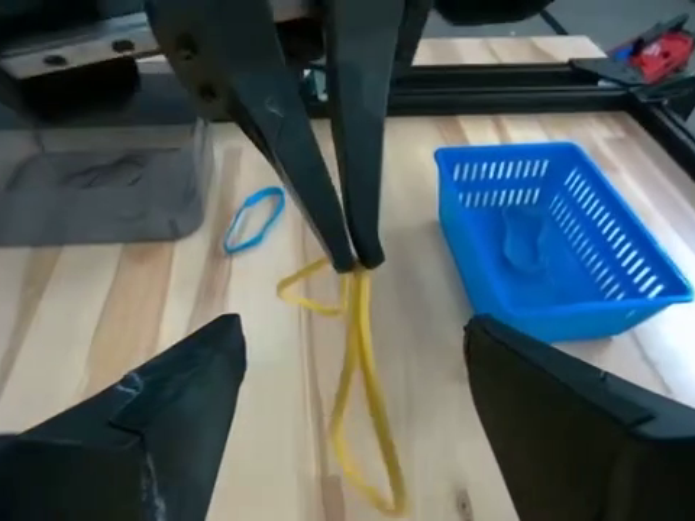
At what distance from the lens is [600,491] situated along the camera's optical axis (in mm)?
67

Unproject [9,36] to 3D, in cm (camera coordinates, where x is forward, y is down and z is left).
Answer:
(12.4, -6.2, 9.4)

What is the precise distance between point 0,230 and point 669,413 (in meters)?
0.399

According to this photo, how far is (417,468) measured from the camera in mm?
254

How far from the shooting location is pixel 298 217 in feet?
1.248

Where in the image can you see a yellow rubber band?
(355,378)

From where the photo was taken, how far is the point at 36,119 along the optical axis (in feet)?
0.476

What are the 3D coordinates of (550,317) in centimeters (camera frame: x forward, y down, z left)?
(26.4, 3.1, -11.0)

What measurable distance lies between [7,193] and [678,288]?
16.56 inches

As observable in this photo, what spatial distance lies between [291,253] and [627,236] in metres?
0.226

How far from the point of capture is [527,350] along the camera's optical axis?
0.087 metres

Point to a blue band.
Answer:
[255,217]

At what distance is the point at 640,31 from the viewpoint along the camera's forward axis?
2.741 meters

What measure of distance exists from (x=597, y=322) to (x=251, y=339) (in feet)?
0.684

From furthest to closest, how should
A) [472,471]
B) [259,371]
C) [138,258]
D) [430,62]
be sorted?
[430,62] → [138,258] → [259,371] → [472,471]

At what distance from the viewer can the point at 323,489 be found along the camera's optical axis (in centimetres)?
24.2

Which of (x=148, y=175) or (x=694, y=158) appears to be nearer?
(x=148, y=175)

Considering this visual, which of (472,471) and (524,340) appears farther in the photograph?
(472,471)

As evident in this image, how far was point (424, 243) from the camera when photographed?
1.202ft
